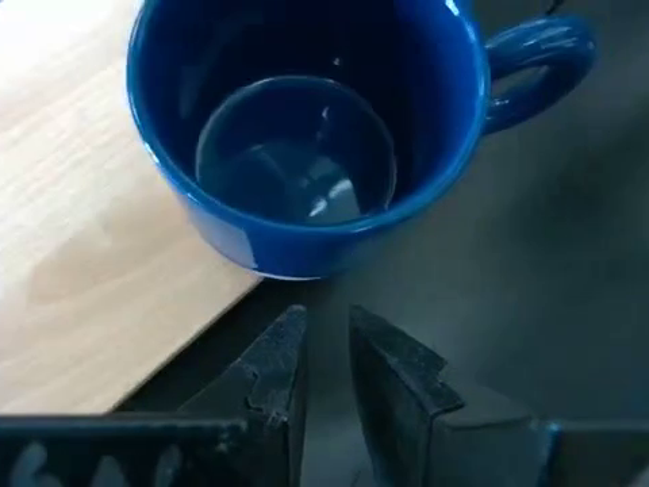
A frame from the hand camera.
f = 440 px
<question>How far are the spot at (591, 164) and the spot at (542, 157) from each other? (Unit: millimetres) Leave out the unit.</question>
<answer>30</answer>
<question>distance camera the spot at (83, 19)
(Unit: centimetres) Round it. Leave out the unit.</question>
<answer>21</answer>
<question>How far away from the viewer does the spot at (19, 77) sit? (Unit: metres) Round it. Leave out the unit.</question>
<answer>0.20</answer>
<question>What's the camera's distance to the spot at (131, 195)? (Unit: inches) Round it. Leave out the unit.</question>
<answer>8</answer>
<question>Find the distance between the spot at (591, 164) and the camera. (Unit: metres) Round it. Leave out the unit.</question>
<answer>0.28</answer>
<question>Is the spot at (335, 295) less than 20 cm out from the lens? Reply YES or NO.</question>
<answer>NO</answer>
